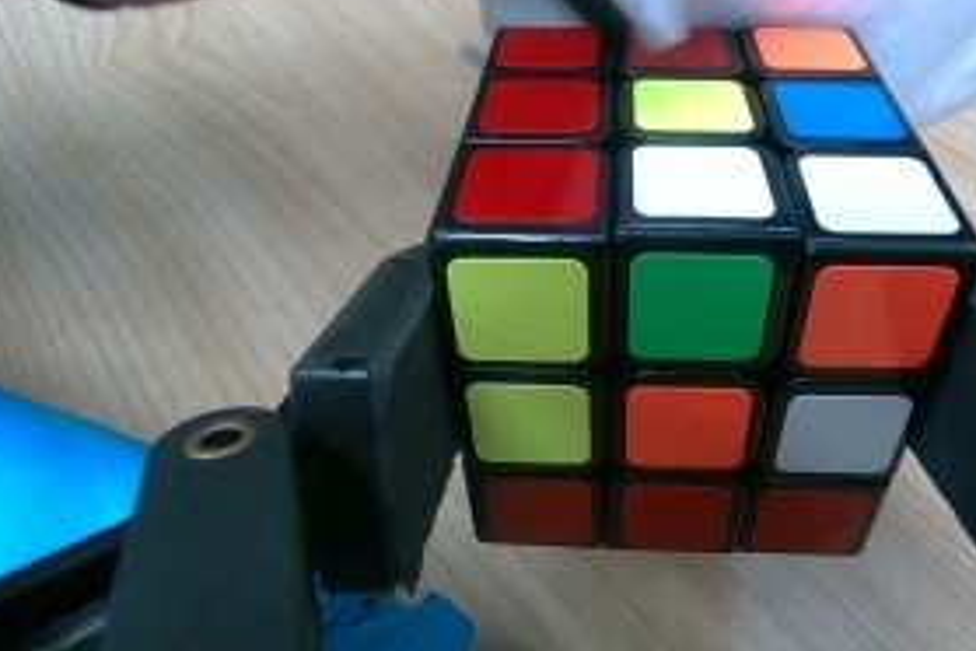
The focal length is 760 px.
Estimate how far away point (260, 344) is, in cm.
19.5
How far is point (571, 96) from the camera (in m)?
0.090
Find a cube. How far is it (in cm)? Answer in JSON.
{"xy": [697, 302], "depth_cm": 7.5}
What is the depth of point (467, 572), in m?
0.155
